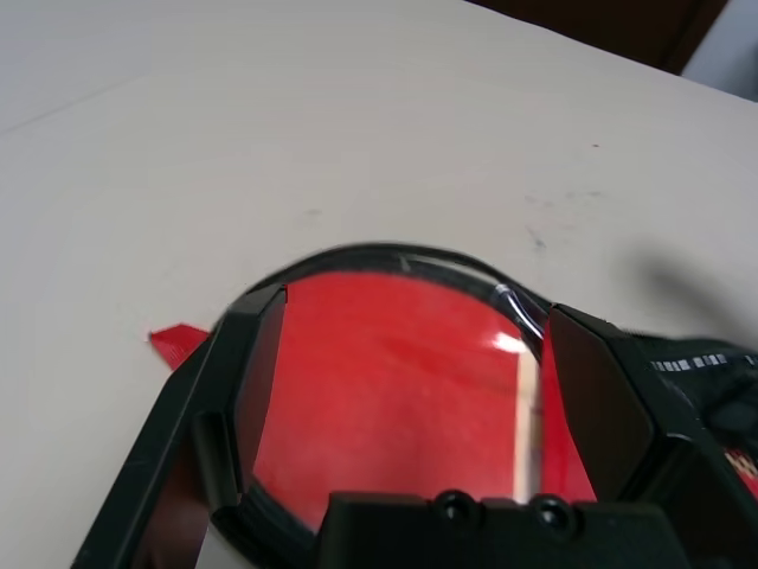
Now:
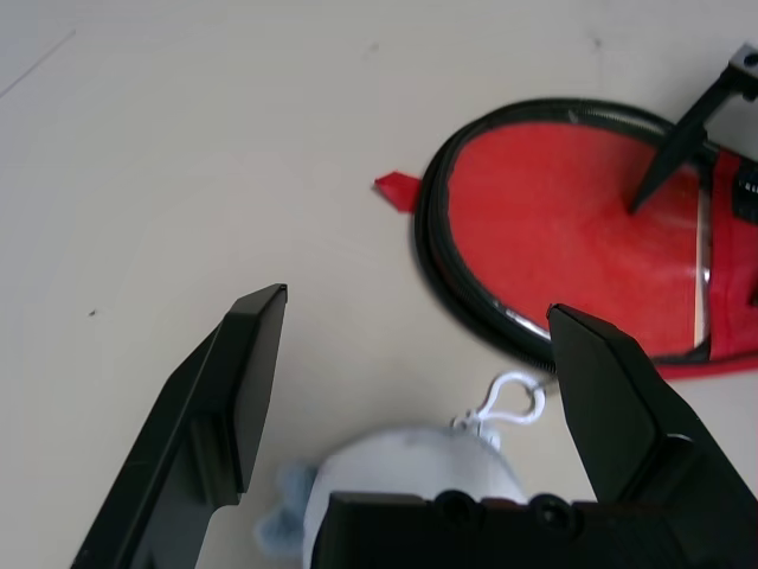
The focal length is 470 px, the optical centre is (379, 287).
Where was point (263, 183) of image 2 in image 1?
[144, 332]
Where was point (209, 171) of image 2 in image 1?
[81, 306]
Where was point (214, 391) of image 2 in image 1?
on the gripper
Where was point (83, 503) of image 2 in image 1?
out of view
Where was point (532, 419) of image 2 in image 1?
out of view
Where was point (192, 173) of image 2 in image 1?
[59, 306]
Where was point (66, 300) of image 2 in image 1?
out of view
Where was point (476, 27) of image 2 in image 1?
[424, 204]
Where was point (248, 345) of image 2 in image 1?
on the gripper
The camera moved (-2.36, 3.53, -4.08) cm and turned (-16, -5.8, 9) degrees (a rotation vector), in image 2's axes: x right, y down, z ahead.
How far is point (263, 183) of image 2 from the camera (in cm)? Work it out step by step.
Match in image 1: (144, 332)
Lens distortion: small
Corrected for the turn = (144, 332) rotated by (16, 5.8, -9) degrees = (200, 232)
Disparity in x = 200 − 263 = -63 px
Pixels from centre = 200 − 379 = -179 px
Depth = (focal length × move right − pixels from centre × move ahead) / disparity = (470 × (-2.36) − (-179) × (-4.08)) / (-63) = (-1109.2 − 730.32) / (-63) = -1839.52 / (-63) = 29.2 cm
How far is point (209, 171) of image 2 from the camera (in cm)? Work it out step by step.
Match in image 1: (81, 306)
Lens distortion: small
Corrected for the turn = (81, 306) rotated by (16, 5.8, -9) degrees = (136, 217)
Disparity in x = 136 − 209 = -73 px
Pixels from centre = 136 − 379 = -243 px
Depth = (focal length × move right − pixels from centre × move ahead) / disparity = (470 × (-2.36) − (-243) × (-4.08)) / (-73) = (-1109.2 − 991.44) / (-73) = -2100.64 / (-73) = 28.8 cm
